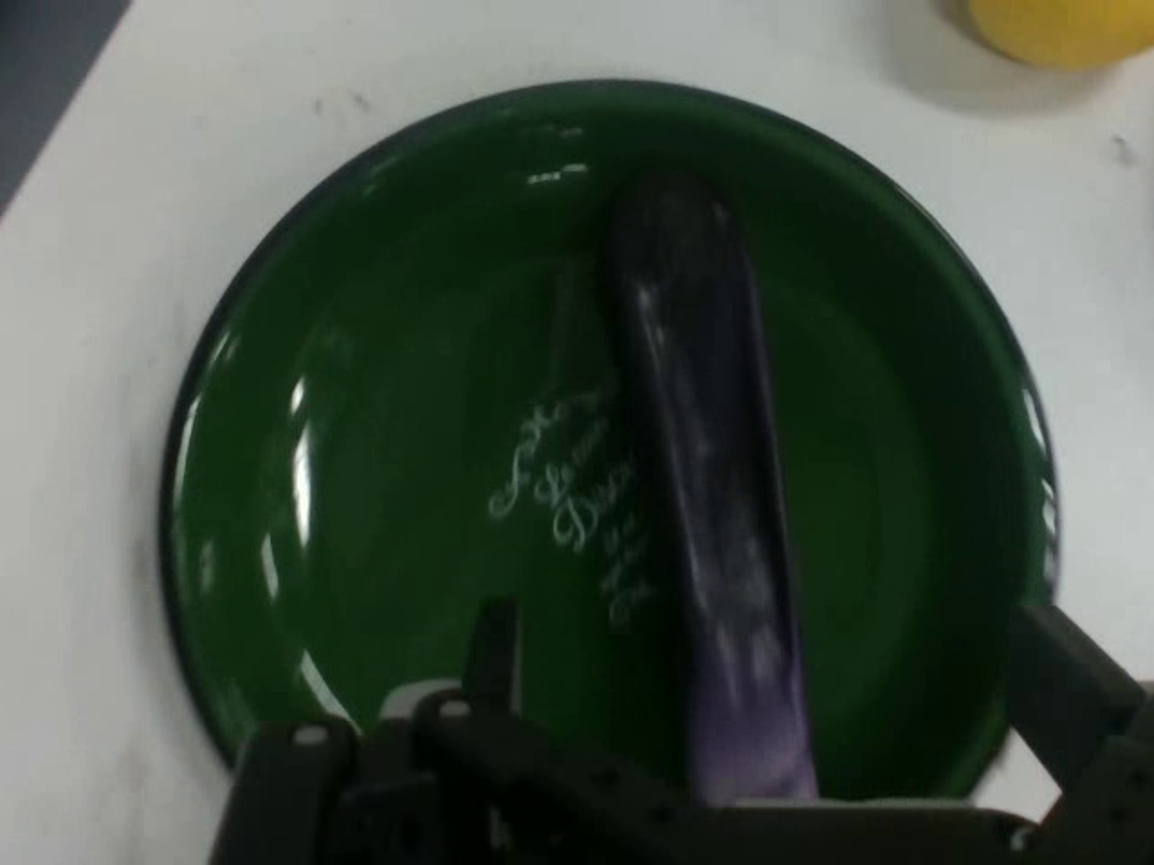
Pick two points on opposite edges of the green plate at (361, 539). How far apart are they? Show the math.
Actual span ≈ 22.5 cm
Edge pixels: (180, 405), (1052, 459)
Span in the image = sqrt((1052 - 180)^2 + (459 - 405)^2) = 874 px
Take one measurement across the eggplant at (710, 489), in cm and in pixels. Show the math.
Actual span ≈ 3.1 cm
Edge pixels: (664, 497), (779, 478)
Span in the image = sqrt((779 - 664)^2 + (497 - 478)^2) = 117 px
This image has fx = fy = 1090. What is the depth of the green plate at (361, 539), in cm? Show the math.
Depth = focal length * actual span / span in the image = 1090 * 22.5 / 874 = 28.1 cm
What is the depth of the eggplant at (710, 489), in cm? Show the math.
Depth = focal length * actual span / span in the image = 1090 * 3.1 / 117 = 28.9 cm
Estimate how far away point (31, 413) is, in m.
0.306
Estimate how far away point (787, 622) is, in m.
0.274
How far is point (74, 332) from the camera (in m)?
0.312
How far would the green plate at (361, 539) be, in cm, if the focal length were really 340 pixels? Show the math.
Depth = focal length * actual span / span in the image = 340 * 22.5 / 874 = 8.8 cm
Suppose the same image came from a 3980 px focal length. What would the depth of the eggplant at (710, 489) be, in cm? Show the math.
Depth = focal length * actual span / span in the image = 3980 * 3.1 / 117 = 105.5 cm
